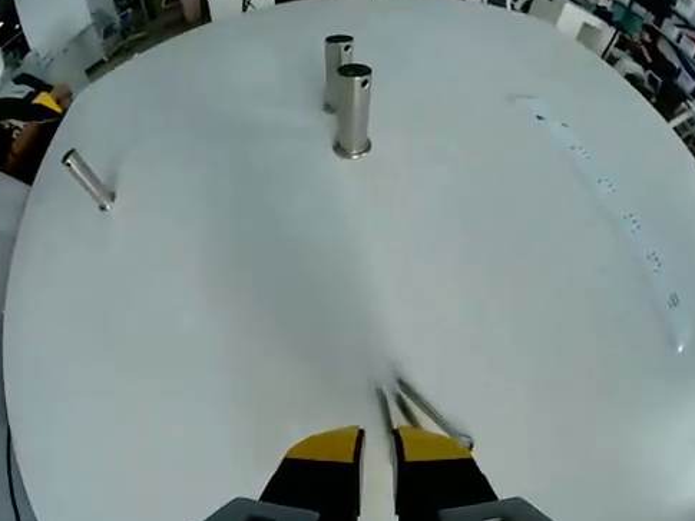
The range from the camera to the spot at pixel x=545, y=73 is 30.8 cm.
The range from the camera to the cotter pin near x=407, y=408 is 12.9 cm.
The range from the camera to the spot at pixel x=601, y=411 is 12.0 cm.
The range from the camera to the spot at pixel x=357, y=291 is 15.7 cm.
